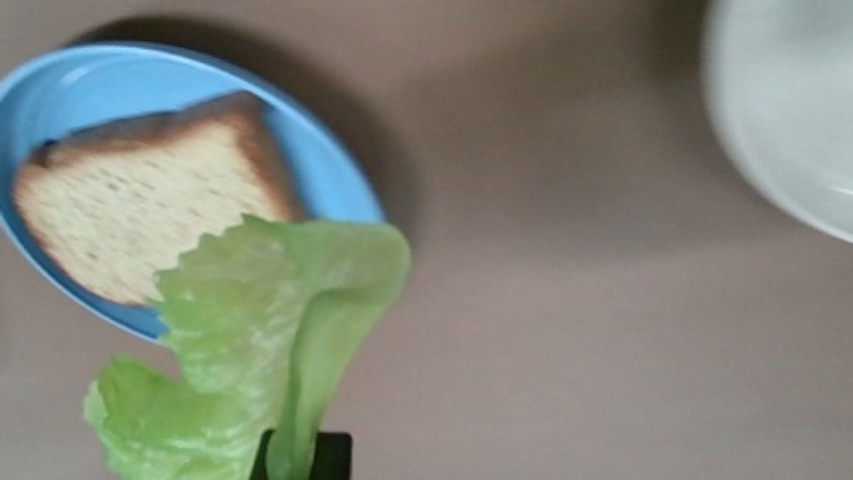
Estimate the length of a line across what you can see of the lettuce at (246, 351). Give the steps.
Real size ≈ 3.7 cm
Edge pixels: (158, 311), (334, 392)
Apparent size = √((334 - 158)² + (392 - 311)²) = 194 px
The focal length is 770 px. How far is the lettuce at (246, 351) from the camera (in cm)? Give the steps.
Depth = focal length × real size / apparent size = 770 × 3.7 / 194 = 14.7 cm
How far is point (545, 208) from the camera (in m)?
0.34
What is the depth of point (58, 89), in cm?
32.7
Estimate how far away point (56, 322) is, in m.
0.49
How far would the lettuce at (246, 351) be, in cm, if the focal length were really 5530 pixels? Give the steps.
Depth = focal length × real size / apparent size = 5530 × 3.7 / 194 = 105.5 cm
